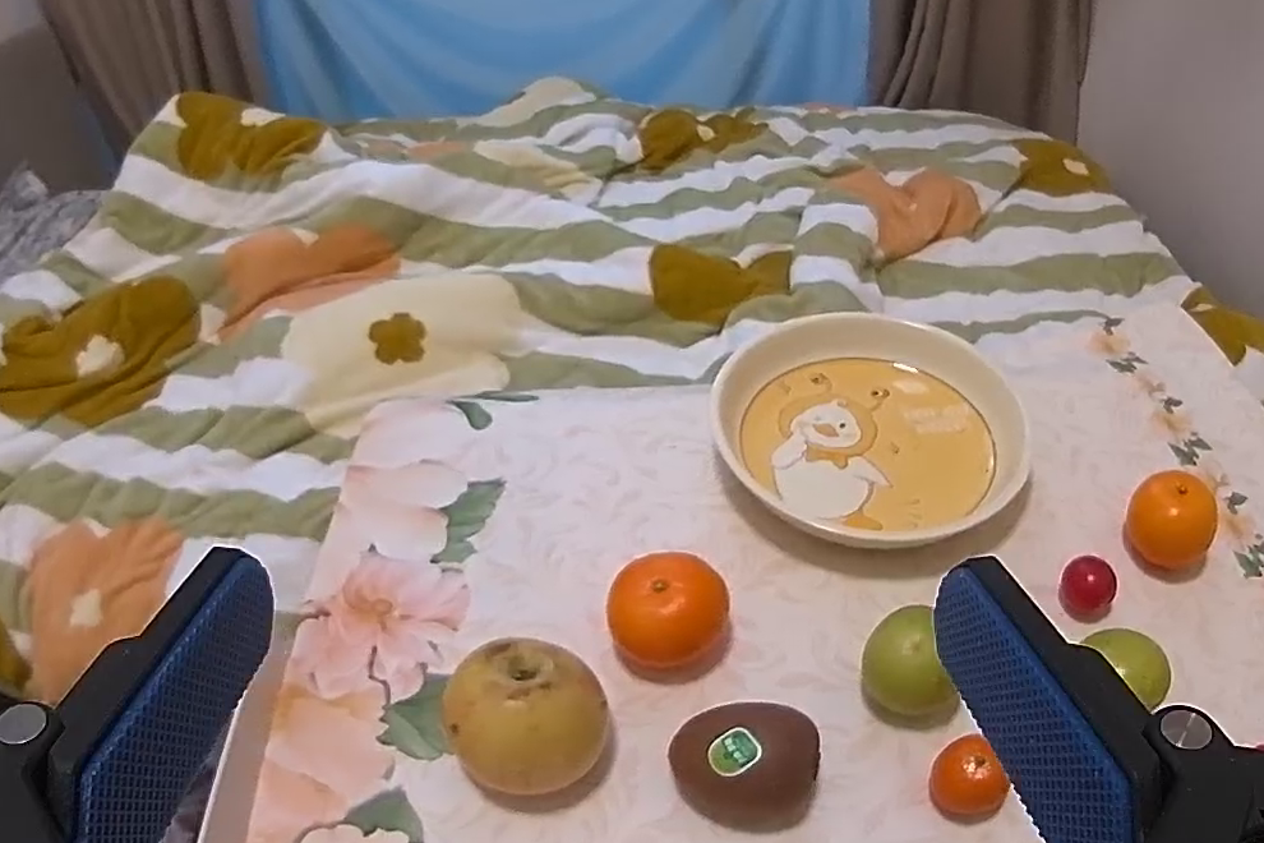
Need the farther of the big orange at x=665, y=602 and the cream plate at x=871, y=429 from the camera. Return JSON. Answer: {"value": "cream plate"}
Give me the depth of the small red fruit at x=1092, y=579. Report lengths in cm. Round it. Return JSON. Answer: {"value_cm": 34}
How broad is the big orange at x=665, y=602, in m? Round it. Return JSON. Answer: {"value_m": 0.06}
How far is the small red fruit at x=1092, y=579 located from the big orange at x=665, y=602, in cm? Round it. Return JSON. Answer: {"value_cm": 23}
